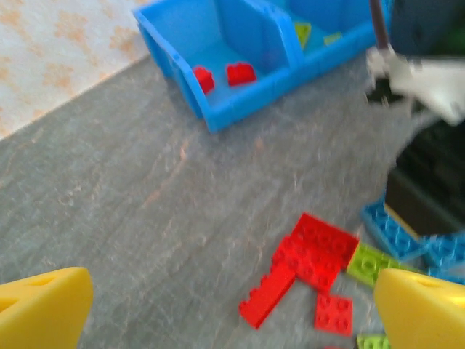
Q1. gripper needs to line up with the bin @ <218, 116> — move left or right? Return JSON.
A1. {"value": "left"}

Q2. are my fingertips right of the red bricks @ <312, 251>? Return JSON.
A2. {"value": false}

Q3. Picture-wise, does getting the bin @ <218, 116> to the red bricks @ <312, 251> require moving it down or up? Return JSON.
A3. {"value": "down"}

